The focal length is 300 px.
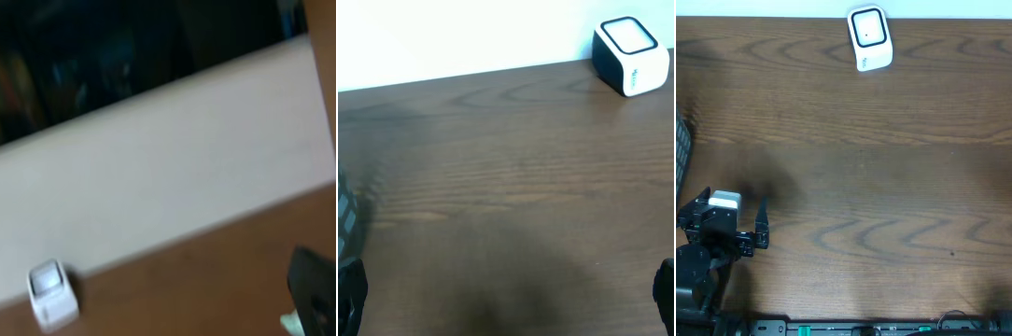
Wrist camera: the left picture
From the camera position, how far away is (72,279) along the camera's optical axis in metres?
0.772

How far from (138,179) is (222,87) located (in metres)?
0.296

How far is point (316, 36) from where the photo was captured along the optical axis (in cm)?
73.9

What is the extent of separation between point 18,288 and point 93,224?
26.7cm

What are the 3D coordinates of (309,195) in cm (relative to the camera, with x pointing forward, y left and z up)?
(84.4, -36.5, -7.2)

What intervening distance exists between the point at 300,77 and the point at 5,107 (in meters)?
0.697

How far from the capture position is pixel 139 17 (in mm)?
667

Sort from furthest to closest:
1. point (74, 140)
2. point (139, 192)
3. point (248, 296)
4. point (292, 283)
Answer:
point (139, 192) > point (74, 140) > point (248, 296) > point (292, 283)

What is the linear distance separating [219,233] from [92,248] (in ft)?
1.074

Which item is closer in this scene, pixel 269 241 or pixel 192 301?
pixel 192 301

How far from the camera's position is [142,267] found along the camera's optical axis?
2.446 ft

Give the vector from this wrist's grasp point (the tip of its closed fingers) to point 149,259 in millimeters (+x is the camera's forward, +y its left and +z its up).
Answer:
(672, 36, -198)

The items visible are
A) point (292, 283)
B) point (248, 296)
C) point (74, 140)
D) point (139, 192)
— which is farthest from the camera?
point (139, 192)

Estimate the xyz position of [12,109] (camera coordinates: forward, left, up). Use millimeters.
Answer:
(651, 355, 134)

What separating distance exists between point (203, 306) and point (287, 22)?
0.657 metres

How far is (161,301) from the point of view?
62.6 centimetres

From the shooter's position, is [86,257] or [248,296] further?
[86,257]

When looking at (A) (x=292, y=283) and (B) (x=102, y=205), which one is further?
(B) (x=102, y=205)

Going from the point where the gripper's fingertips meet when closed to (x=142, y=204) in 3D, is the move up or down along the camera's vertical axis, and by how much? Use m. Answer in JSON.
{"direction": "down", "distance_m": 0.059}

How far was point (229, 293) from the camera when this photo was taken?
60.1cm

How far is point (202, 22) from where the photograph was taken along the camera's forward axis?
70.0cm

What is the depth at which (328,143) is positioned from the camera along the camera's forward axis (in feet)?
2.748

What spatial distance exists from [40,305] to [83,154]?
0.340 m

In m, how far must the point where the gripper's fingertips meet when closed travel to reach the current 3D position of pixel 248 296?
0.552

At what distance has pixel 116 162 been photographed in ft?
2.362

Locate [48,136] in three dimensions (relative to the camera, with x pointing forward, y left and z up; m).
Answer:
(0.667, 0.274, 0.074)

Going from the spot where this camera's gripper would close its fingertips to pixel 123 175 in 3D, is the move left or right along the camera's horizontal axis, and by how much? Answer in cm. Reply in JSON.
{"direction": "left", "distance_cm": 9.7}
